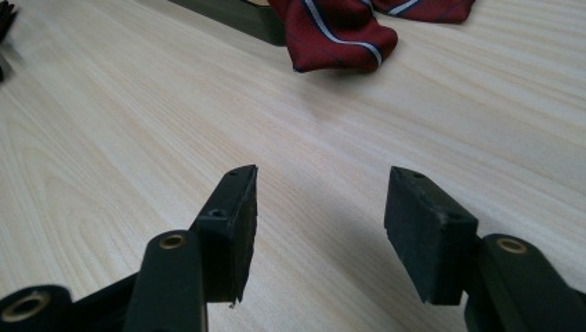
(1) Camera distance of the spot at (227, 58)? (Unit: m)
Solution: approx. 0.201 m
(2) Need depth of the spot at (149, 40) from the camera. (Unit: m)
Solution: approx. 0.231 m
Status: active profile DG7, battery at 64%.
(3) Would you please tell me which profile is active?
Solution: The active profile is DG7.
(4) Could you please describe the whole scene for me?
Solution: The view looks down past two black gripper fingers at a pale surface with a wood-grain pattern. Near the top there is a dark red striped fabric item beside a dark green object that is only partly in view. A small part of something black also shows at the upper left edge.
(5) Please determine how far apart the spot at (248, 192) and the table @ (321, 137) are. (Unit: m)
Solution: approx. 0.082 m
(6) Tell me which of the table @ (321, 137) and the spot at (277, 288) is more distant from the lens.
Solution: the table @ (321, 137)
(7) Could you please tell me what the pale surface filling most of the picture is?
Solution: A light wood-grain tabletop.
